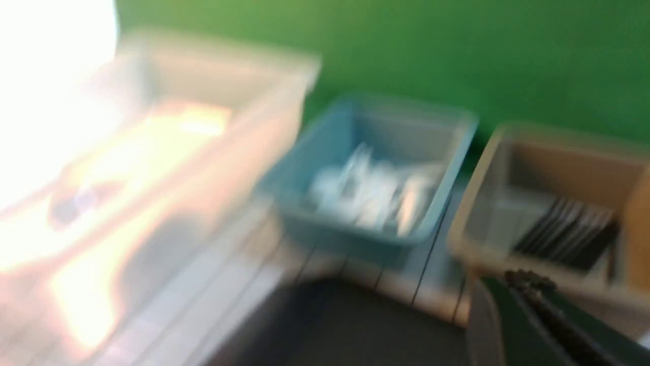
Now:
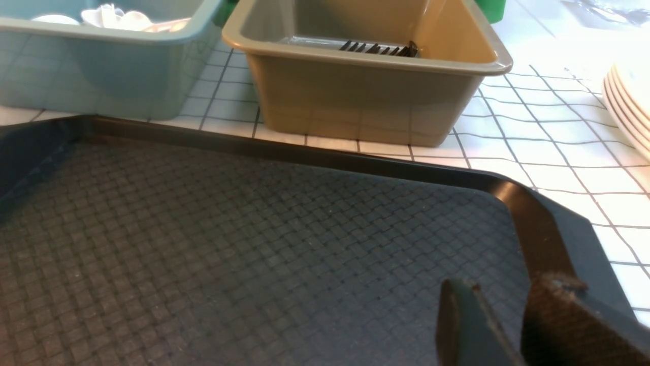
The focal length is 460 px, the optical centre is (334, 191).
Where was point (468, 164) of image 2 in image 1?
out of view
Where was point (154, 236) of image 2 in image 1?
out of view
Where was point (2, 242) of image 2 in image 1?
out of view
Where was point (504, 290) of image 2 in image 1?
out of view
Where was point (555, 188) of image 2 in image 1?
out of view
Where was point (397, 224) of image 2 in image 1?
out of view
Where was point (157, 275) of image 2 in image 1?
out of view
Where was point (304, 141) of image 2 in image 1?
hidden
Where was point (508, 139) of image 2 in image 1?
out of view
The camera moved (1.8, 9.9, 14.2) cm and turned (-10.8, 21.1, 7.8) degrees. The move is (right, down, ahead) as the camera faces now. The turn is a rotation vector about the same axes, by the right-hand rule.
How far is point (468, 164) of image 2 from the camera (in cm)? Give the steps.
Same point in image 1: out of view, so can't triangulate
Depth ~ 41.4 cm
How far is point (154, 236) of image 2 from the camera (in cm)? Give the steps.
Same point in image 1: out of view, so can't triangulate
Depth ~ 31.3 cm
